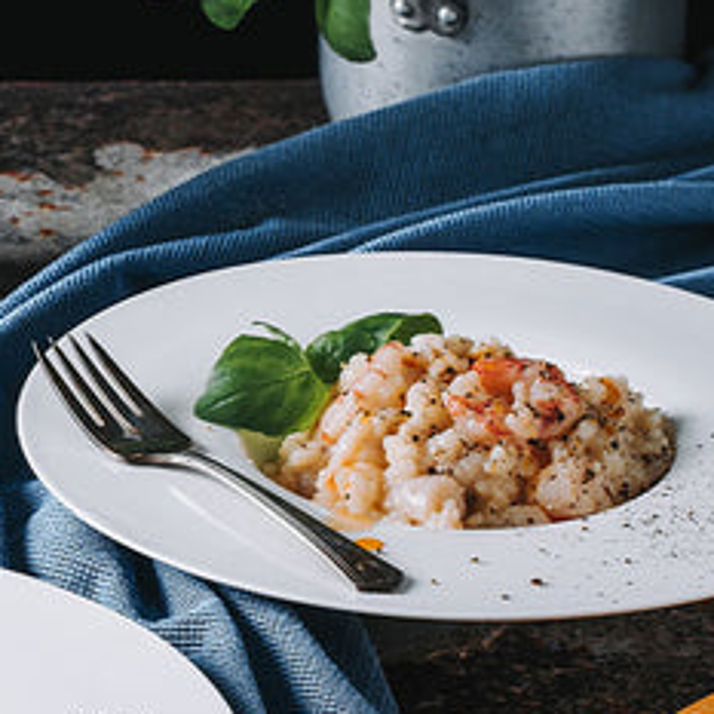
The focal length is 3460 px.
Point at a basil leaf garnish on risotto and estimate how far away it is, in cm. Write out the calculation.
Position in the image: (292, 372)
Edges: (194, 412), (430, 314)
Span in the image = √((430 - 194)² + (412 - 314)²) = 256 px
Physical span ≈ 8.9 cm
Distance = focal length · physical span / span in the image = 3460 · 8.9 / 256 = 120.3 cm
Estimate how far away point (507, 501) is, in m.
1.157
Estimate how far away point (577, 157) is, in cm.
147.0
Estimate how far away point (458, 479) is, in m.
1.153
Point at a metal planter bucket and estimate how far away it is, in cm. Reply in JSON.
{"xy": [507, 16], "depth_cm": 147.8}
